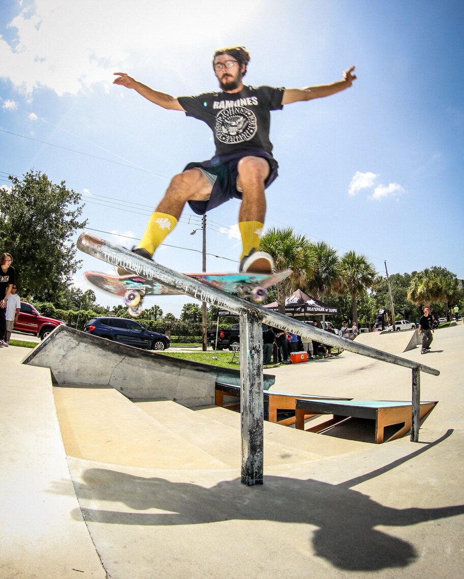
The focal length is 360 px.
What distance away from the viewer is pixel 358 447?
3285 millimetres

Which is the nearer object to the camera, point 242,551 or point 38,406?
point 242,551

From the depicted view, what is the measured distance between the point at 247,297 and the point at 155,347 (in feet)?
49.4

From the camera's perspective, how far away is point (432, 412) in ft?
13.4

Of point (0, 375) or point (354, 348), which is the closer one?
point (354, 348)

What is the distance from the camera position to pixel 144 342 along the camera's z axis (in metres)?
16.3

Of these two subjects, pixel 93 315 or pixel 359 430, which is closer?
pixel 359 430

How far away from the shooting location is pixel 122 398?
370 cm

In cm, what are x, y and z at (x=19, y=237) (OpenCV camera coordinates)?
(-1016, -247, 1711)

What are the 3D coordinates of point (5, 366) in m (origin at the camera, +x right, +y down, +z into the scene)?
(-2.44, 0.83, 3.86)

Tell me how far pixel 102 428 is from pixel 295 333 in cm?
168

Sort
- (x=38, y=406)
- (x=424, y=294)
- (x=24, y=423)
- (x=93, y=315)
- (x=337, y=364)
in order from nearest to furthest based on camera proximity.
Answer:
(x=24, y=423), (x=38, y=406), (x=337, y=364), (x=93, y=315), (x=424, y=294)

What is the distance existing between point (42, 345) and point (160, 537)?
3.56 metres

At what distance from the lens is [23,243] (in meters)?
17.2

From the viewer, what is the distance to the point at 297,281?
1838cm

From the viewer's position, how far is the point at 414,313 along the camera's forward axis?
7288cm

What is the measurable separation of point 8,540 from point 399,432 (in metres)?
3.57

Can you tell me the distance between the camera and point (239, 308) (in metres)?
2.06

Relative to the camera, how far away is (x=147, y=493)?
5.49ft

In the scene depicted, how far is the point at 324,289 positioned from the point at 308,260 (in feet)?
35.0

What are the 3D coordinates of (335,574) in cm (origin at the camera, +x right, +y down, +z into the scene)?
(36, 99, 124)

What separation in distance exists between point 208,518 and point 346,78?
9.97 feet

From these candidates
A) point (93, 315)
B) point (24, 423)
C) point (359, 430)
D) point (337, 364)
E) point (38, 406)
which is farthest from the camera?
point (93, 315)
